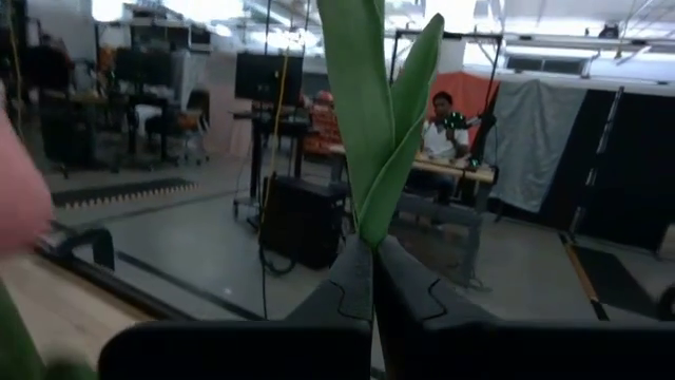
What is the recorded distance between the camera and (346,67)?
112 mm

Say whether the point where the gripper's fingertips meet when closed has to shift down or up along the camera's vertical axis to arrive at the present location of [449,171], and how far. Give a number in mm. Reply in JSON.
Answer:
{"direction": "up", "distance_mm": 166}

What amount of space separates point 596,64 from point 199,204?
5497 millimetres

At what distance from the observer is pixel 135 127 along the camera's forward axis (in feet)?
15.205

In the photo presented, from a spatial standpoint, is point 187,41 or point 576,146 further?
point 187,41

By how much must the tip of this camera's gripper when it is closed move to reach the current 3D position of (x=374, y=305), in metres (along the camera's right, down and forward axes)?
(-0.002, 0.011, -0.021)

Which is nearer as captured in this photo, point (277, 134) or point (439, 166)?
point (439, 166)

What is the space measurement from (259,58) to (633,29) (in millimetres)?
4935

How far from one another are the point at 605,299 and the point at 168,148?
17.296 feet

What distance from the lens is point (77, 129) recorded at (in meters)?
4.198

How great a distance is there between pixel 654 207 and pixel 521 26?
9.609 feet

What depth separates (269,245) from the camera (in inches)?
103.37

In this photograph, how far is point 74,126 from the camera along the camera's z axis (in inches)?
164.81

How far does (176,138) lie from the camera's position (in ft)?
16.252

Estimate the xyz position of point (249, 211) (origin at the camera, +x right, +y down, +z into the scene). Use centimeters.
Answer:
(-89.1, 19.0, 335.2)

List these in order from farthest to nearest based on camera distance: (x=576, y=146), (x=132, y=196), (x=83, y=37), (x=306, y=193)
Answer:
(x=83, y=37)
(x=576, y=146)
(x=132, y=196)
(x=306, y=193)

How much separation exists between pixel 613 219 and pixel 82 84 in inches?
270.09

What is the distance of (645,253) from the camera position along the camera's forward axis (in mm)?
3921

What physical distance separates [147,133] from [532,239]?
5096 millimetres

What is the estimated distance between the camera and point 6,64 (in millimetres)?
4185

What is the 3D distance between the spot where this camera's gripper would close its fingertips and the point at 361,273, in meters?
0.033

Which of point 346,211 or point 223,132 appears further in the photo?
point 223,132

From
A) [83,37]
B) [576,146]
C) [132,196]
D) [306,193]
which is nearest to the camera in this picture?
[306,193]

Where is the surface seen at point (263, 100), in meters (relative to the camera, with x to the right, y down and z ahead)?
(-0.670, -0.789, 2.960)

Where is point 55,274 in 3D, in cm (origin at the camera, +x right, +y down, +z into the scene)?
(-44.0, 12.8, 52.4)

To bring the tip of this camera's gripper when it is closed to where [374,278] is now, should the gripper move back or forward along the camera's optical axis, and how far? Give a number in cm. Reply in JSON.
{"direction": "back", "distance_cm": 2.4}

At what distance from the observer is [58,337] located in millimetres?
408
